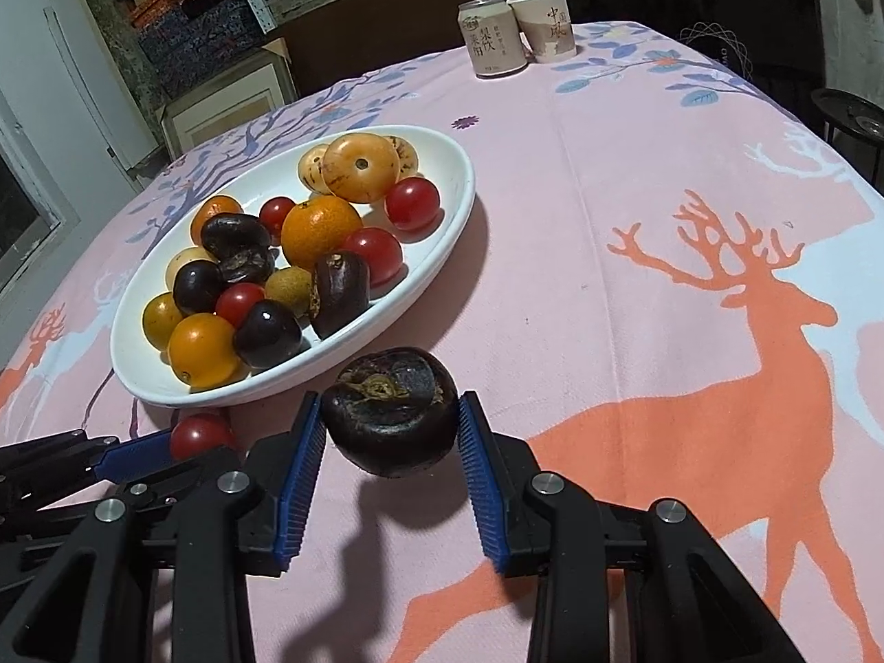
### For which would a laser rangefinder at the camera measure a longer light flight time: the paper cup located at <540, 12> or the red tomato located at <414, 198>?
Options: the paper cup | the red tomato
the paper cup

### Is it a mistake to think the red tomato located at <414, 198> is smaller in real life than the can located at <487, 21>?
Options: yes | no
no

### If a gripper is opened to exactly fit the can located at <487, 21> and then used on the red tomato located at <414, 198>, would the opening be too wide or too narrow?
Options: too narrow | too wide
too wide

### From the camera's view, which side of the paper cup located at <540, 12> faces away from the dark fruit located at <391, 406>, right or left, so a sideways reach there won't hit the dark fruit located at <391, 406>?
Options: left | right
right

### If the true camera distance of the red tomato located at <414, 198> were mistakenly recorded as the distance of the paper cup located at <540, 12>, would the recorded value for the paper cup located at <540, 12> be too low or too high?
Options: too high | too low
too low

